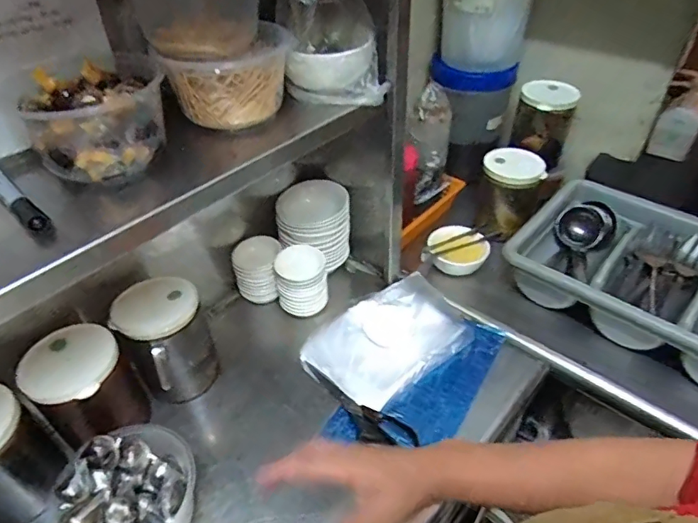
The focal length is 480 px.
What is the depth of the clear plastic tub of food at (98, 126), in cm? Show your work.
Edge pixels: (17, 109), (162, 109)
Real span ~ 13.5 cm
Span in pixels = 162 - 17 = 145 px
Depth = focal length * real span / span in pixels = 480 * 13.5 / 145 = 44.7 cm
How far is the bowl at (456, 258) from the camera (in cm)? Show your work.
Edge pixels: (427, 245), (490, 245)
Real span ~ 10.7 cm
Span in pixels = 490 - 427 = 63 px
Depth = focal length * real span / span in pixels = 480 * 10.7 / 63 = 81.5 cm
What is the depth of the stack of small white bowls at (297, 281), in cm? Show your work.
Edge pixels: (301, 244), (301, 317)
Real span ~ 11.2 cm
Span in pixels = 317 - 244 = 73 px
Depth = focal length * real span / span in pixels = 480 * 11.2 / 73 = 73.6 cm
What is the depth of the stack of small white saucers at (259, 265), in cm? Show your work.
Edge pixels: (256, 235), (256, 304)
Real span ~ 10.8 cm
Span in pixels = 304 - 235 = 69 px
Depth = focal length * real span / span in pixels = 480 * 10.8 / 69 = 75.1 cm
